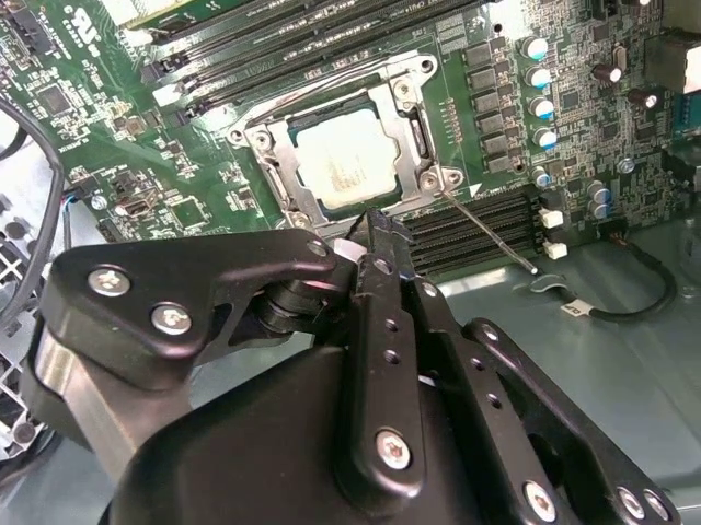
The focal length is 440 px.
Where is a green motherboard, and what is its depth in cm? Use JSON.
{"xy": [203, 117], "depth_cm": 20.5}
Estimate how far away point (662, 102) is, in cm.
19.5
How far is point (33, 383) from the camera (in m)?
0.075
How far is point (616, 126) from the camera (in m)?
0.202
